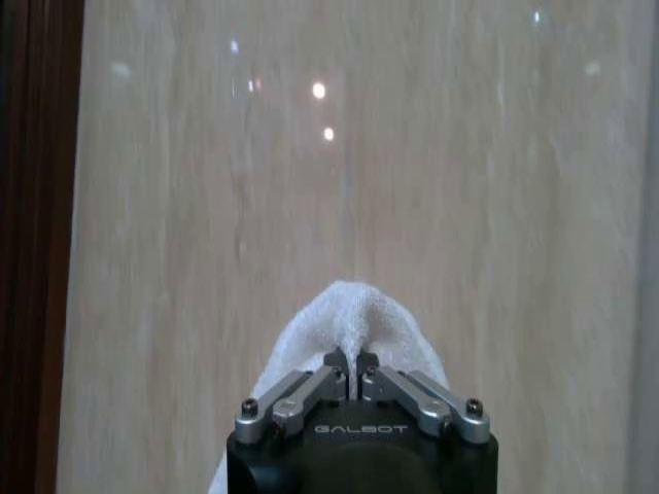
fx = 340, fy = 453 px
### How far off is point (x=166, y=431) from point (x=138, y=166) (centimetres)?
Approx. 17.6 centimetres

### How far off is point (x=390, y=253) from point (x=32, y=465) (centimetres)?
Approx. 32.3 centimetres

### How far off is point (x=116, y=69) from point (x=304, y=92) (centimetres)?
Approx. 16.7 centimetres

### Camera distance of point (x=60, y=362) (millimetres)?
Approx. 281 millimetres

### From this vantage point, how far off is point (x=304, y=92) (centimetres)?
Approx. 28.6 centimetres

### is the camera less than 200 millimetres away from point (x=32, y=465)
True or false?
False

